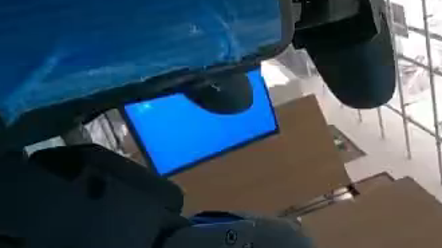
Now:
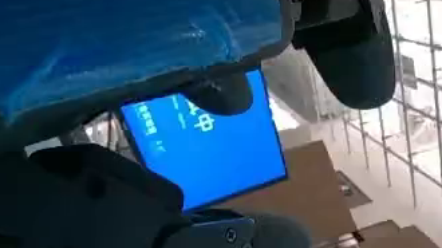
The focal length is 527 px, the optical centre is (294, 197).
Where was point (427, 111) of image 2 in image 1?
[420, 60]
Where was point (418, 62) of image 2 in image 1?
[408, 9]
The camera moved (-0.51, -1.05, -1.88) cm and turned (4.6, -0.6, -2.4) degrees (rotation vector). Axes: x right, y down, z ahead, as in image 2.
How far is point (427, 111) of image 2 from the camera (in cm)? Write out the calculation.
Match in image 1: (420, 60)
Lens distortion: small
With the camera's turn undone = (420, 60) rotated by (-4.6, 0.6, 2.4) degrees = (428, 109)
Parallax in y = 109 - 111 = -2 px, too small to triangulate
Estimated depth: about 429.1 cm
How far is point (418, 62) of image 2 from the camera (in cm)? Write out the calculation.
Match in image 1: (408, 9)
Lens distortion: small
With the camera's turn undone = (408, 9) rotated by (-4.6, 0.6, 2.4) degrees = (418, 60)
Parallax in y = 60 - 62 = -2 px, too small to triangulate
Estimated depth: about 427.5 cm
